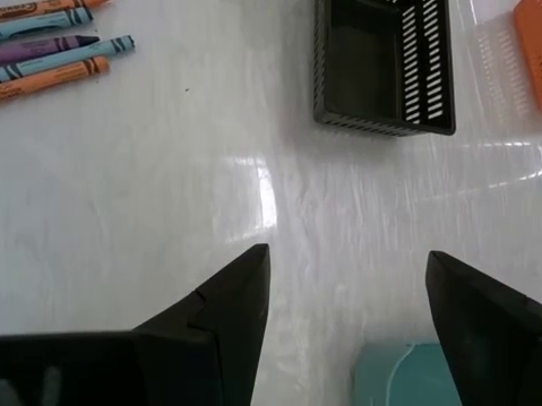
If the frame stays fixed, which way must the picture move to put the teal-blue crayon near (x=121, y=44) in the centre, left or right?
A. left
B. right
B
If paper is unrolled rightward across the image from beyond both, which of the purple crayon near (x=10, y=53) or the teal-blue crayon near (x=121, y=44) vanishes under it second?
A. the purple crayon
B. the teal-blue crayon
B
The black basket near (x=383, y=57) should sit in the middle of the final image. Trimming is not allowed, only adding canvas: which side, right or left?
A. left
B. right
B
